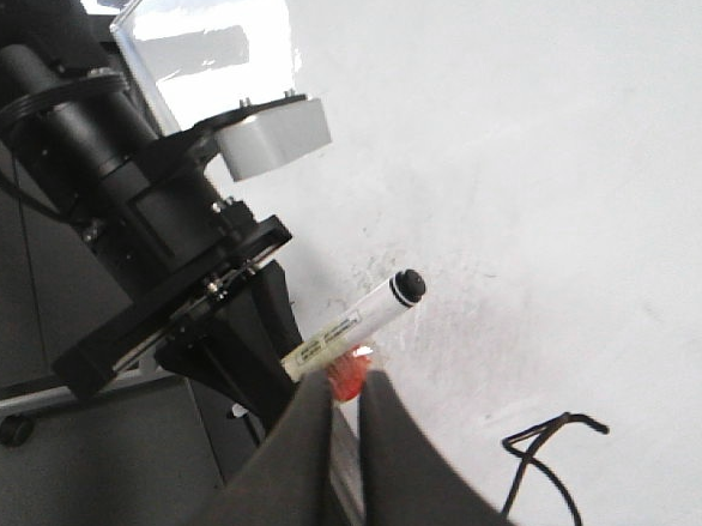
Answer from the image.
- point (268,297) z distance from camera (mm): 286
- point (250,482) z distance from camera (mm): 75
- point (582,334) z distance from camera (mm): 295
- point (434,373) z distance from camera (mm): 335
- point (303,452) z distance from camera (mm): 82
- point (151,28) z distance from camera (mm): 742
